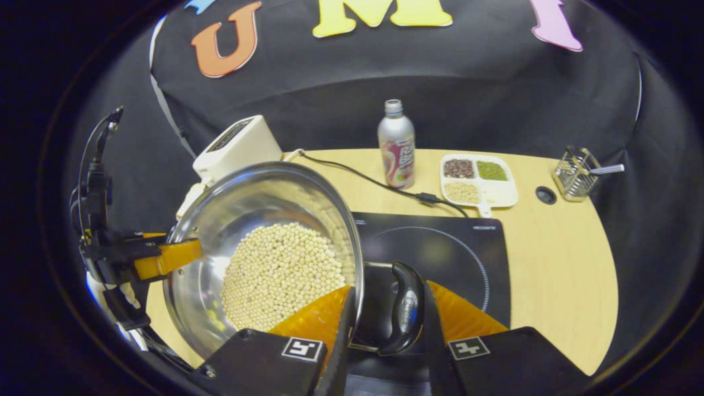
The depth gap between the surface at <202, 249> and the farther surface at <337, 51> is 21.0 cm.
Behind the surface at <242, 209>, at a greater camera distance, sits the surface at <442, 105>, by 24.3 cm.
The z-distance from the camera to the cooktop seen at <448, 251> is 26.5 cm.
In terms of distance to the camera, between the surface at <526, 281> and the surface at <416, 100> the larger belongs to the surface at <416, 100>.
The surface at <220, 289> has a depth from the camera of 21.8 cm.
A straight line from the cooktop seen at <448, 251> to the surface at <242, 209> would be 27.9 cm long.
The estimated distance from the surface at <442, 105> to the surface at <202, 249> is 62.5 cm.
